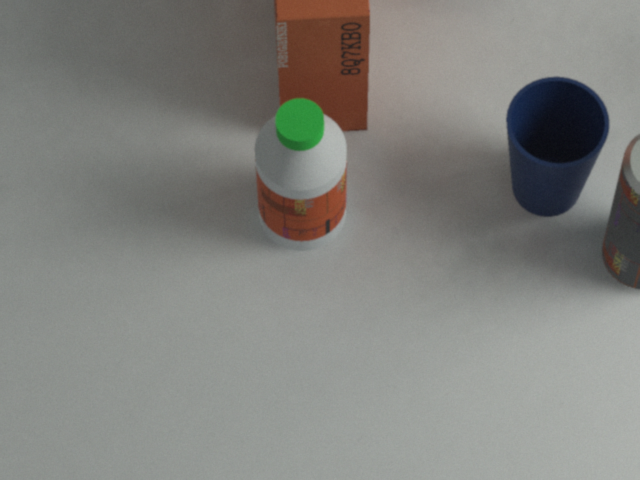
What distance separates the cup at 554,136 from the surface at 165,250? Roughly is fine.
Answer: 1 foot
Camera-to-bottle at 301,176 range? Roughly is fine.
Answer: 5 feet
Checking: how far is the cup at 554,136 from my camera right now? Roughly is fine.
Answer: 5 feet
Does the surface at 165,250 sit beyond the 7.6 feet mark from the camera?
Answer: no
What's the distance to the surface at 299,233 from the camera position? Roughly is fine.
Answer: 5 feet
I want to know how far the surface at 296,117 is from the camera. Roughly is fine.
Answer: 5 feet
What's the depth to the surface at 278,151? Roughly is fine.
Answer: 5 feet
